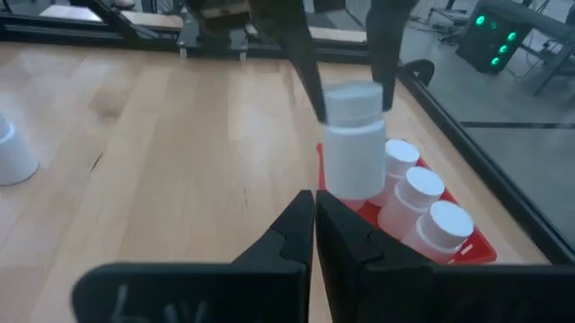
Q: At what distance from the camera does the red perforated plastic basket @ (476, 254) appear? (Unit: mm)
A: The camera is 242 mm from the red perforated plastic basket @ (476, 254).
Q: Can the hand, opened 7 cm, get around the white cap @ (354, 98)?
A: Yep
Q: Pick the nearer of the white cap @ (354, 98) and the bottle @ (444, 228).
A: The white cap sits closer.
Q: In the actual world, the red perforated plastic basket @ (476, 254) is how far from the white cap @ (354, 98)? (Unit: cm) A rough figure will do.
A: ~19 cm
